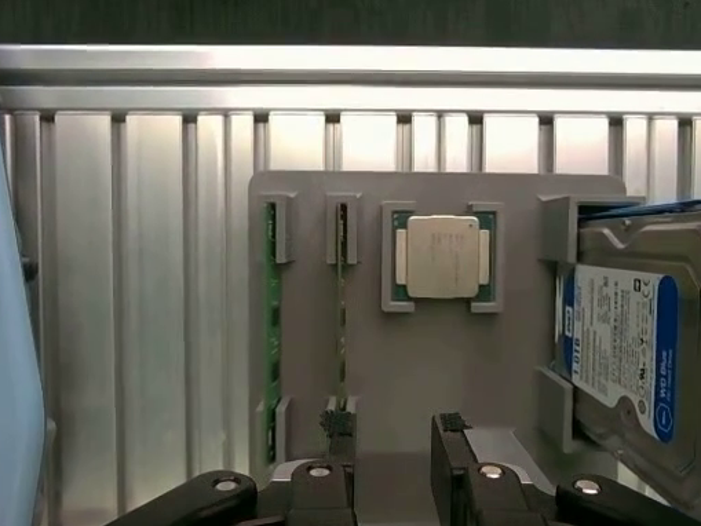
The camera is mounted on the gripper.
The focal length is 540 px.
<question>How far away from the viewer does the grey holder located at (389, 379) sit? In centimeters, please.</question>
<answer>29.9</answer>
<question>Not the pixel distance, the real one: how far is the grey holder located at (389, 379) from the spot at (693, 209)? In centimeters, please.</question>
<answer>17.3</answer>
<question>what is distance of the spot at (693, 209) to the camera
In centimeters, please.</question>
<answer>18.4</answer>
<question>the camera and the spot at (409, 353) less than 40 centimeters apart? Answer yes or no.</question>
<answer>yes</answer>
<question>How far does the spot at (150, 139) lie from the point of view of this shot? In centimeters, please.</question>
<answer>30.6</answer>
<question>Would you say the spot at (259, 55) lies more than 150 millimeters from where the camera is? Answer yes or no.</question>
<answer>yes</answer>
